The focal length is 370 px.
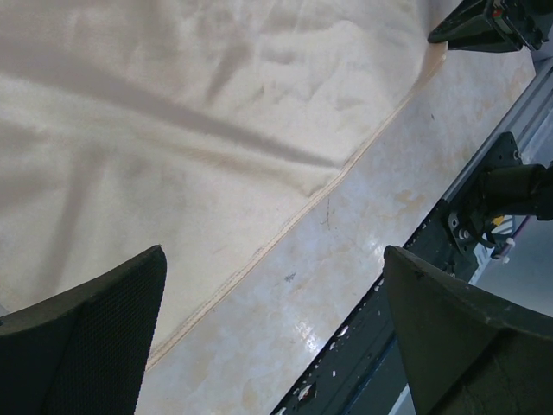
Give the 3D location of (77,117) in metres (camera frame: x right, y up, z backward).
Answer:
(-0.122, 0.055, -0.227)

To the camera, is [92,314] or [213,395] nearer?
[92,314]

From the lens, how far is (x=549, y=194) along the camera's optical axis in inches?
15.61

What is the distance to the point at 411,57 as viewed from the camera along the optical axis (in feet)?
1.343

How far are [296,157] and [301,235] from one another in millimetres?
68

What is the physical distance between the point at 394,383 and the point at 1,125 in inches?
16.09

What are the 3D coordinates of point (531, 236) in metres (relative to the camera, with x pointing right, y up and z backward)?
(0.397, -0.045, -0.576)

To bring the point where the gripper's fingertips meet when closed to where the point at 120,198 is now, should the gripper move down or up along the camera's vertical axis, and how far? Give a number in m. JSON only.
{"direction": "up", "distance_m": 0.025}

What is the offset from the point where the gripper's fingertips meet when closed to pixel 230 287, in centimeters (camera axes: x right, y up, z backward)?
(-3.5, -4.3, -14.0)

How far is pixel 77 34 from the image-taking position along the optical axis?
226 millimetres

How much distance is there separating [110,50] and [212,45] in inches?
2.91

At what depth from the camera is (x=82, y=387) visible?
0.278 ft

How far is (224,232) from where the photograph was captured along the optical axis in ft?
0.937

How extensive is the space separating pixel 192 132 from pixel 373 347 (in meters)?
0.277

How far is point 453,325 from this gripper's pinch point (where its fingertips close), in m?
0.074

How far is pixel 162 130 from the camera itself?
257 millimetres

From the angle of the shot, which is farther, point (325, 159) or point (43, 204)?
point (325, 159)

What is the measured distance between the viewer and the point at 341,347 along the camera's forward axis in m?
0.356

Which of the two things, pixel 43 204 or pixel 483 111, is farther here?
pixel 483 111

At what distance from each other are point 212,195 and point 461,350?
21.8 centimetres

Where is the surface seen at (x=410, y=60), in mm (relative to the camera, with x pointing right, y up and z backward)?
(147, 162, -408)

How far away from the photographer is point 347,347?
0.361m

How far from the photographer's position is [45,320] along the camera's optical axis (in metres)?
0.077

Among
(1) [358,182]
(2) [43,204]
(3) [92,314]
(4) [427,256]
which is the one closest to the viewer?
(3) [92,314]

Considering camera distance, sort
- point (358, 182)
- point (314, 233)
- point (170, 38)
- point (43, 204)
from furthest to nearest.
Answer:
point (358, 182), point (314, 233), point (170, 38), point (43, 204)

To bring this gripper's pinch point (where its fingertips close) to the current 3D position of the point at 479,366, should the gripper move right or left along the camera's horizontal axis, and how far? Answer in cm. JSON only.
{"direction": "right", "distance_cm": 4.4}

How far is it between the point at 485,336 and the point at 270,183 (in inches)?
9.50
